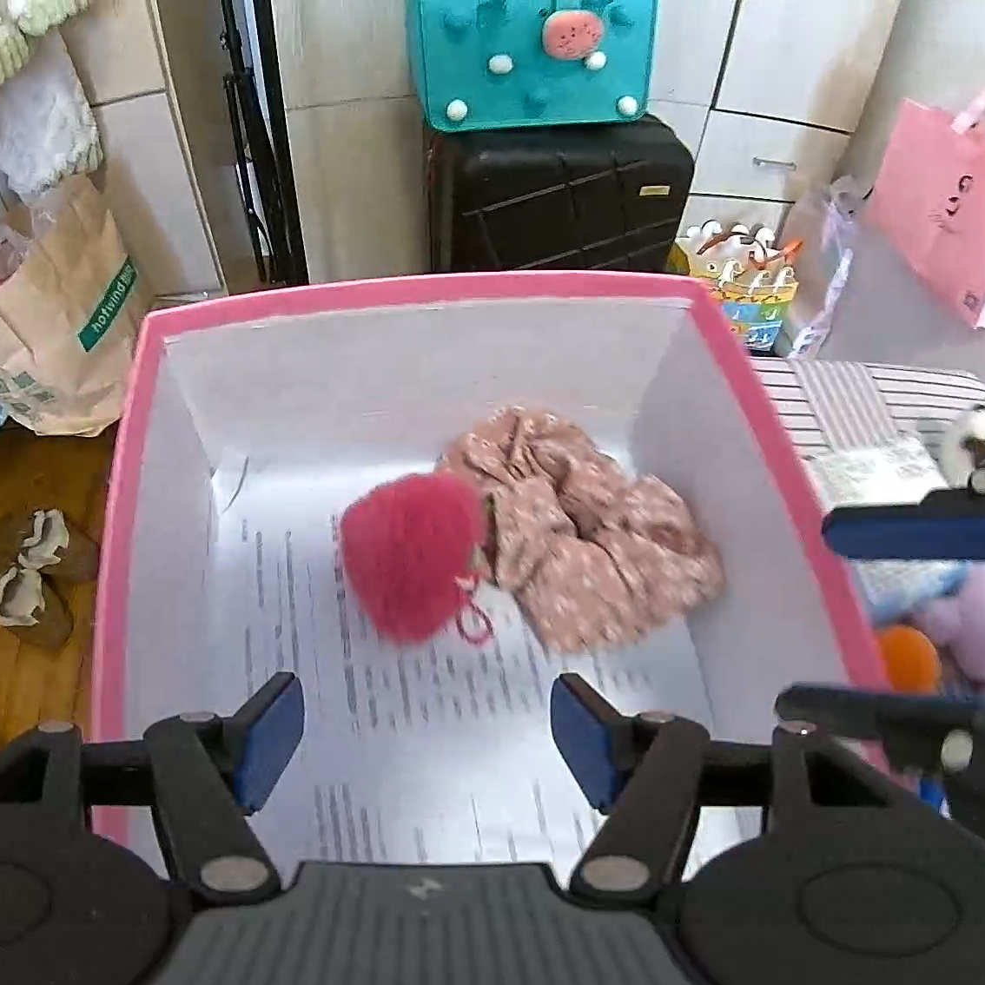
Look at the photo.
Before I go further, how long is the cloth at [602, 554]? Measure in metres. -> 0.109 metres.
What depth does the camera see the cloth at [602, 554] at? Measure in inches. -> 9.6 inches.
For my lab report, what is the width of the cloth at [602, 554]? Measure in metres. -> 0.073 metres.
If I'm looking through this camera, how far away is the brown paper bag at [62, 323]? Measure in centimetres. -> 77.5 centimetres.
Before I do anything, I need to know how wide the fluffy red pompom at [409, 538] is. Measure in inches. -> 2.1 inches.
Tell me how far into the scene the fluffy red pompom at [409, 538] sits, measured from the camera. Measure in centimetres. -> 23.1 centimetres.
